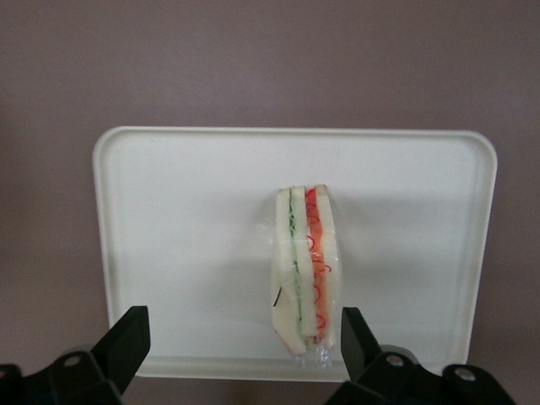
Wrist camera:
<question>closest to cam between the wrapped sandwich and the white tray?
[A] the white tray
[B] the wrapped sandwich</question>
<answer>B</answer>
